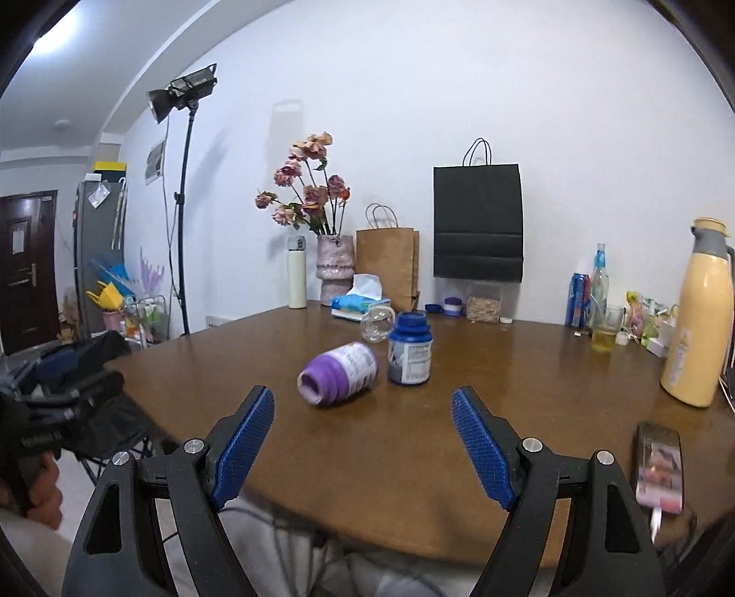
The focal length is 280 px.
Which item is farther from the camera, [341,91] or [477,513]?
[341,91]

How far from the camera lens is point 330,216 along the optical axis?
0.931 metres

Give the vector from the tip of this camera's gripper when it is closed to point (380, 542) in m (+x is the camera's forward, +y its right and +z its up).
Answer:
(0.020, 0.011, -0.125)

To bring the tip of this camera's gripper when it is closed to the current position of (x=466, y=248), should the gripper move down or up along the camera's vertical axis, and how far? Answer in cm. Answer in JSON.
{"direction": "up", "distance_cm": 20.8}

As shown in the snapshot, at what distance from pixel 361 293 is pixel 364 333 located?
0.234 m

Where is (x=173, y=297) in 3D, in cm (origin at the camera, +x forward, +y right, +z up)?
(157.6, -126.3, 9.5)

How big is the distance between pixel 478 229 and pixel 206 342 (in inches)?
28.53

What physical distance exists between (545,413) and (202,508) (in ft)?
1.234

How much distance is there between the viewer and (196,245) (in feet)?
4.509

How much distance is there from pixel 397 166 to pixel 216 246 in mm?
991

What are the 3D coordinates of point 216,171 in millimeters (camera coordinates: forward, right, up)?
(1220, -778, 744)

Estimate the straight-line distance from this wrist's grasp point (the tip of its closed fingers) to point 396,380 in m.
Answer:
0.274

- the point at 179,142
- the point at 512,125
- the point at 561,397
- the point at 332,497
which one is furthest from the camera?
the point at 179,142

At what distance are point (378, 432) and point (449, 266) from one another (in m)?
0.572

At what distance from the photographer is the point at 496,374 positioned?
41.8cm

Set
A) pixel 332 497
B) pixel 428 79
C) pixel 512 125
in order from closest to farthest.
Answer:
pixel 332 497 < pixel 512 125 < pixel 428 79

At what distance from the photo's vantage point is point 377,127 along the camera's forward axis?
0.851 meters

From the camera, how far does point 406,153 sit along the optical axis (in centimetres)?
83.4

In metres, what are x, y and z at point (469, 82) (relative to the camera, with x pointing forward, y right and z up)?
(0.674, 0.362, 0.783)

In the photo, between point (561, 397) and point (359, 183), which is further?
point (359, 183)

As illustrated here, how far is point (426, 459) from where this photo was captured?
9.39 inches

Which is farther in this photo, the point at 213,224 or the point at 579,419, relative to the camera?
the point at 213,224

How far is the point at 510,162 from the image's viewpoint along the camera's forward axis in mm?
703

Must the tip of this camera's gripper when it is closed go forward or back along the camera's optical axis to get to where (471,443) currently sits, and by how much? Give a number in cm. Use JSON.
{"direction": "back", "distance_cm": 3.9}

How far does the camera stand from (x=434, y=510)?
17.5 centimetres

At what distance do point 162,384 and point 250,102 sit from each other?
1.401m

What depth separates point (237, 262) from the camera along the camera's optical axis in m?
1.250
